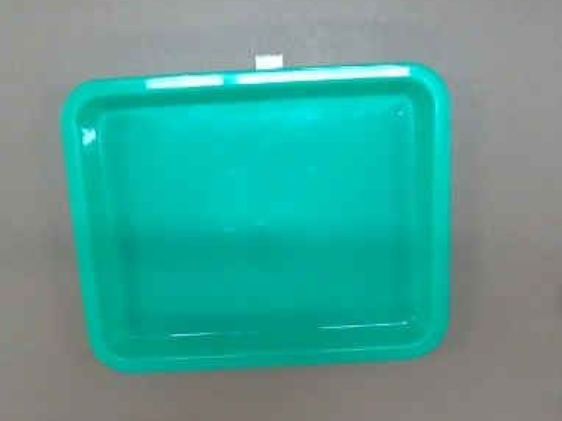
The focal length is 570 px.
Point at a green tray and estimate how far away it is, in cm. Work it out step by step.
Position in the image: (262, 212)
Opposite edges: (74, 226), (447, 209)
Span in the image = √((447 - 74)² + (226 - 209)²) = 373 px
Physical span ≈ 32.8 cm
Distance = focal length · physical span / span in the image = 570 · 32.8 / 373 = 50.1 cm
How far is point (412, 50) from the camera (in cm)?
49.9
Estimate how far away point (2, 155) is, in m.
0.516
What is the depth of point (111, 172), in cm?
51.8
